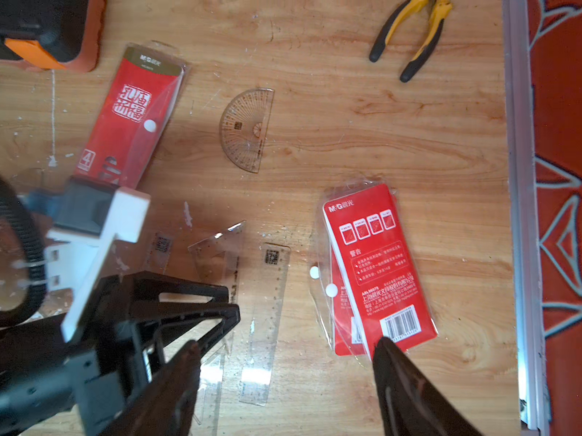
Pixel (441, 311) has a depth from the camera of 0.277 m.
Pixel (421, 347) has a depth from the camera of 0.273 m.
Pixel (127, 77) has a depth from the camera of 0.291 m.
